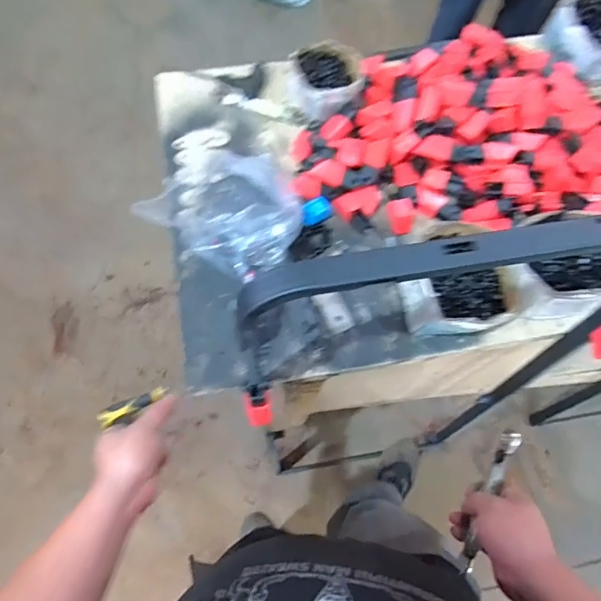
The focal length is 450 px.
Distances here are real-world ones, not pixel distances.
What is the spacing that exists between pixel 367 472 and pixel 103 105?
1690 mm

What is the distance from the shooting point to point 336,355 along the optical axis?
68.3cm

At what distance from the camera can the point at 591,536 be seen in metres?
1.312

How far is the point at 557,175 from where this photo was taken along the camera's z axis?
30.36 inches

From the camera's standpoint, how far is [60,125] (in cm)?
180.2

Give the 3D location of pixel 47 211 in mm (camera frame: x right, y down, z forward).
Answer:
(-973, -340, 1720)

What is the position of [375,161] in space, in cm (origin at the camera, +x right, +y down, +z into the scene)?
(12.6, -23.2, 76.7)

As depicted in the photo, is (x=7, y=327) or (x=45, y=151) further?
(x=45, y=151)

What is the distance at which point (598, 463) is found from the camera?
5.305 ft

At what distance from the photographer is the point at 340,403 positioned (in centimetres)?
117.0

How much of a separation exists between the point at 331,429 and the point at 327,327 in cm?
78.7

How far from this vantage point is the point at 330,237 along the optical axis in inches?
29.99

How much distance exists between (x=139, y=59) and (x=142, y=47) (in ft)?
0.208

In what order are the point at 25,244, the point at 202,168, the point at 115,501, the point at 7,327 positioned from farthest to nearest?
1. the point at 25,244
2. the point at 7,327
3. the point at 202,168
4. the point at 115,501

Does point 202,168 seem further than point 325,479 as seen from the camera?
No

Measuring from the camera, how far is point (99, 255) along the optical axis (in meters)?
1.681

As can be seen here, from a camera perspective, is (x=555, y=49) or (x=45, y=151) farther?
(x=45, y=151)

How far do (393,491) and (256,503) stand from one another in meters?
0.379

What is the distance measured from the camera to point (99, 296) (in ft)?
5.018

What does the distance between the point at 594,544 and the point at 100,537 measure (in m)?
1.417

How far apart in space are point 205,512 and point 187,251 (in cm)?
85.2

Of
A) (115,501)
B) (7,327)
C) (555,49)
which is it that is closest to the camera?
(115,501)

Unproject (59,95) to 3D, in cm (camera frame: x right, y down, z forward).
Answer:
(-97.5, -83.1, 181.9)
